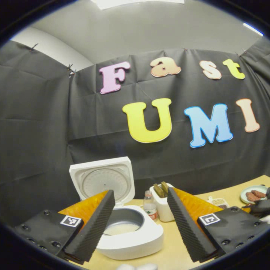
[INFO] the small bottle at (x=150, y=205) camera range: 49 centimetres
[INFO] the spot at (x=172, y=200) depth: 12 centimetres
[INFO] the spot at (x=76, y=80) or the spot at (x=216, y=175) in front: the spot at (x=216, y=175)
